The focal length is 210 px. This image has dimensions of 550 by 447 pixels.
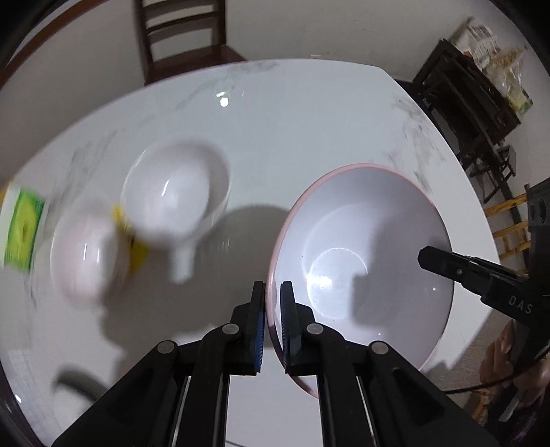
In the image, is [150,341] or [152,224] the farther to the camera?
[152,224]

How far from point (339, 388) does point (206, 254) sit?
19.8 centimetres

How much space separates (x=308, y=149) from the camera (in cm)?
28.0

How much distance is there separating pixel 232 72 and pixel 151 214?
0.322 meters

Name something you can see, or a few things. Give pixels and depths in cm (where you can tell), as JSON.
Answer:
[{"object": "green-and-white box", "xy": [22, 229]}, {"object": "small pink bowl", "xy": [84, 251]}, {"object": "large pink bowl", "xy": [361, 261], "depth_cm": 17.5}, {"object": "white handled bowl", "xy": [175, 193], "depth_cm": 23.6}, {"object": "marble table", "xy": [275, 113], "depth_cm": 29.6}]

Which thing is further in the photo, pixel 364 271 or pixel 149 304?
pixel 149 304

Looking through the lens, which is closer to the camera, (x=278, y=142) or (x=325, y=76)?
(x=278, y=142)

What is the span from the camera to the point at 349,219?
167mm

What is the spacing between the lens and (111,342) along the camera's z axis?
0.171 metres

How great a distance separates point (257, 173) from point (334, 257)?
14.6 cm

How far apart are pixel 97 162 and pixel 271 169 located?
278 mm

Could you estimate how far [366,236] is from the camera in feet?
0.559

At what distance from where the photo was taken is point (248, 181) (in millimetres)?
253

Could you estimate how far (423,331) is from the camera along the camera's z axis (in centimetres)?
12.1

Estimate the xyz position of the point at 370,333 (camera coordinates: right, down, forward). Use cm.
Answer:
(8.2, 8.6, 15.4)

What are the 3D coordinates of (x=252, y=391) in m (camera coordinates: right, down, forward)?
(-0.024, 0.169, 0.181)

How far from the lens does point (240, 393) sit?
0.179 metres

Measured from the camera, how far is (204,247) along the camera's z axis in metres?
0.222
